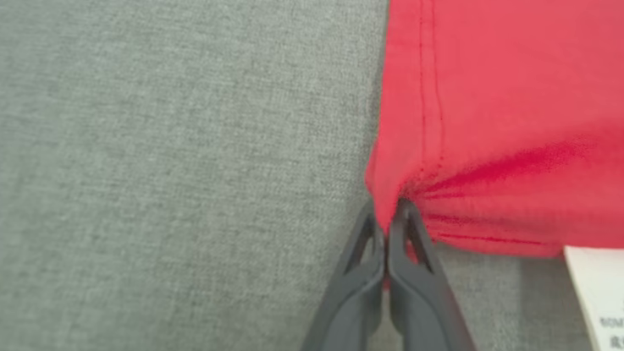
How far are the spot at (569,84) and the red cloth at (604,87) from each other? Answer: 0.5 in
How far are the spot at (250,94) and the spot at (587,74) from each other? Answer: 4.6 in
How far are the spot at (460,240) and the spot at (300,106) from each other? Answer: 2.5 in
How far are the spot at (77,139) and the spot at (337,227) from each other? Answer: 3.0 in
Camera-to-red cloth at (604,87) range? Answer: 5.1 in
